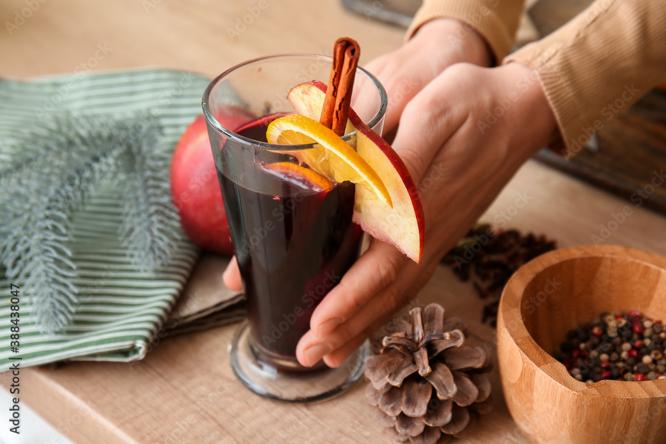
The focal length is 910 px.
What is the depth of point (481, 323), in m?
0.472
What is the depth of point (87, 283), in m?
0.487
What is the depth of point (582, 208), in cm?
54.8
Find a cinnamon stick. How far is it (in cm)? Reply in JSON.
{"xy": [340, 84], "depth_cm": 33.8}
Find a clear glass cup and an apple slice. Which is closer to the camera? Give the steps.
Clear glass cup: at (282, 222), depth ≈ 38.4 cm
Apple slice: at (391, 174), depth ≈ 34.9 cm
Depths: 34.9 < 38.4
Answer: apple slice
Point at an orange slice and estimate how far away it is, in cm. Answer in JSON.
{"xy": [327, 152], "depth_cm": 35.2}
